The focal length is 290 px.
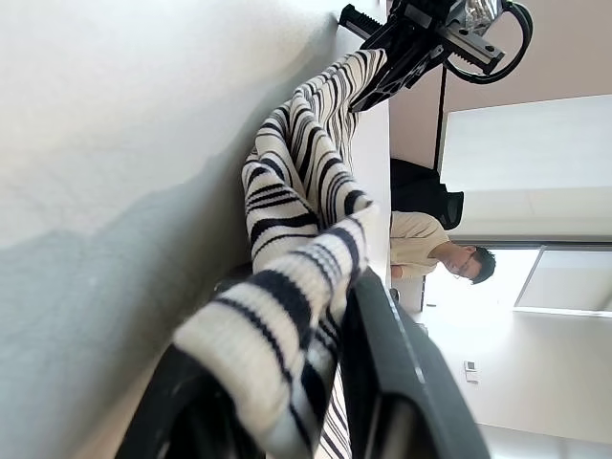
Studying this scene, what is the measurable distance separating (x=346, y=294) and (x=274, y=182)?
4.7cm

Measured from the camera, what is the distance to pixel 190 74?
0.09 m

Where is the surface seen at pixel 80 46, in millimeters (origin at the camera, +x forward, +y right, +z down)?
(63, -49, -44)

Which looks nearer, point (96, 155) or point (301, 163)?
point (96, 155)

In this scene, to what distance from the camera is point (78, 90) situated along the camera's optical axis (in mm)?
63

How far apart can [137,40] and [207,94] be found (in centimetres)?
2.4

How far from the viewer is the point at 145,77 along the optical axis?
0.08 metres

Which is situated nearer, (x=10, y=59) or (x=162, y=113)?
(x=10, y=59)

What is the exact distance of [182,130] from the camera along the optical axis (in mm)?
85

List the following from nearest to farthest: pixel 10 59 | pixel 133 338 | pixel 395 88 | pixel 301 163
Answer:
1. pixel 10 59
2. pixel 133 338
3. pixel 301 163
4. pixel 395 88

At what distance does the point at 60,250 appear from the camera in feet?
0.20

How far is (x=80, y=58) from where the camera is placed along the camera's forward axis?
0.06 meters

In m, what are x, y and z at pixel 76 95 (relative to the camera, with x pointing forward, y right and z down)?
(0.063, -0.050, -0.033)

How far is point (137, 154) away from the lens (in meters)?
0.07

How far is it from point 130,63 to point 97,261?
0.05 meters

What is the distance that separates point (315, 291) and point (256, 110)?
89 millimetres

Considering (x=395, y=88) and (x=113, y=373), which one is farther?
(x=395, y=88)

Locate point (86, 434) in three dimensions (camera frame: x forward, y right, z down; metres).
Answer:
(0.066, -0.050, 0.043)

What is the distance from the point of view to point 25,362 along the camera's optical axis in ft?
0.18

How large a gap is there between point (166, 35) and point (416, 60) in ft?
0.74

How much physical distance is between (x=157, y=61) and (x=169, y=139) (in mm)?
20

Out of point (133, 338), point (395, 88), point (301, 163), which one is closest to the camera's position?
point (133, 338)

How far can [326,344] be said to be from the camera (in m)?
0.07
